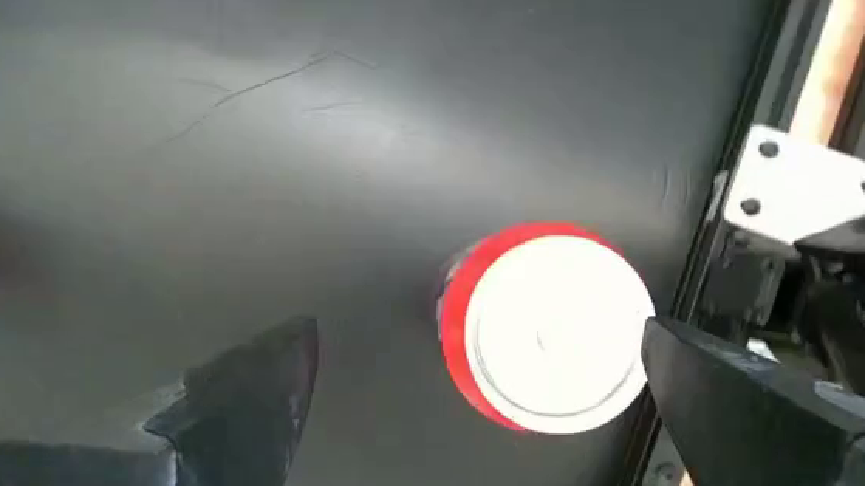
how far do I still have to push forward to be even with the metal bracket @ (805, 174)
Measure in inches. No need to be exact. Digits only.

6

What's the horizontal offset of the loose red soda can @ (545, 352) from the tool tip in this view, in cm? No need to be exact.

right by 2

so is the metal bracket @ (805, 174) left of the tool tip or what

No

